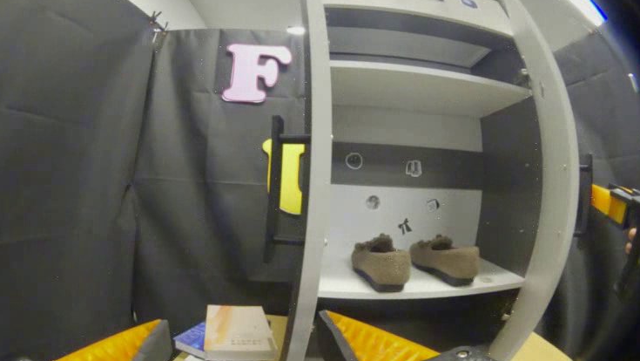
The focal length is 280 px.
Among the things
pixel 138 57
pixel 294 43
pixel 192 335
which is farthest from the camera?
pixel 294 43

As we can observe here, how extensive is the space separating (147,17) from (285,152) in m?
0.99

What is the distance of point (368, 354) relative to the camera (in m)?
0.10

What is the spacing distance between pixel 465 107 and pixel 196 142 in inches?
37.52

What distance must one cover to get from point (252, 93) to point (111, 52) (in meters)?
0.61

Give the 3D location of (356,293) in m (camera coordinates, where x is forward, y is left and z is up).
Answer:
(0.489, -0.082, -0.237)

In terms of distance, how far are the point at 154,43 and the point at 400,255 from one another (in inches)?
53.20

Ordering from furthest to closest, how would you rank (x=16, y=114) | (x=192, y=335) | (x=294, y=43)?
(x=294, y=43), (x=192, y=335), (x=16, y=114)

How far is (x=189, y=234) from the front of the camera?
95.8 cm

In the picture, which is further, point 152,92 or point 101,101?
point 152,92

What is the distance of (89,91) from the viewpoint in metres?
0.64

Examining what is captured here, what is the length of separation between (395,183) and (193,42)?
107.5cm

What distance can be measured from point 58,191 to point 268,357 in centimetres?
83.0

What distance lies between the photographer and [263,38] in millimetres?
1130

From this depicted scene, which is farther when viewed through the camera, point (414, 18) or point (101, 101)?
point (101, 101)

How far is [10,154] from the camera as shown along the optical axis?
365mm

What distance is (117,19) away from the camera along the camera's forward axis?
2.335 feet

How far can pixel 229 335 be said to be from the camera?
644 mm

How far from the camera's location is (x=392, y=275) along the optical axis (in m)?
0.47

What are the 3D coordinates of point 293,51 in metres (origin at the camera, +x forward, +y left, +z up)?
(1.157, 0.082, 0.667)

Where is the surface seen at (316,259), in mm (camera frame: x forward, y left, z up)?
(250, 0, -82)

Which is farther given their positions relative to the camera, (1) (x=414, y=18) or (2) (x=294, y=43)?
(2) (x=294, y=43)

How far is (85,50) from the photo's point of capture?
586 mm
